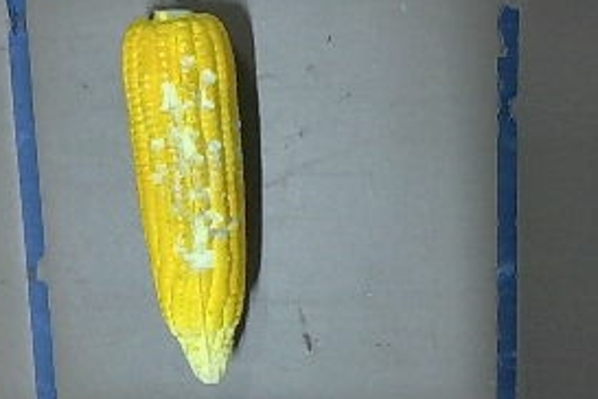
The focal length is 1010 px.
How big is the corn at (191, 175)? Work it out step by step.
Actual size: about 18.1 cm
Opposite edges: (171, 12), (217, 380)
Apparent size = sqrt((217 - 171)^2 + (380 - 12)^2) = 371 px
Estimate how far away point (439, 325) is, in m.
0.516
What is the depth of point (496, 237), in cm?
50.7
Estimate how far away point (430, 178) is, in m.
0.502
